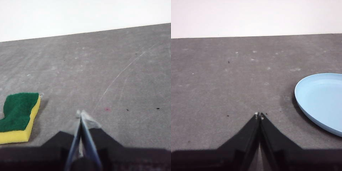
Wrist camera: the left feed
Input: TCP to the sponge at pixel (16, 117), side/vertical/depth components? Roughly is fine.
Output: 107 mm to the left, 75 mm down and 115 mm forward.
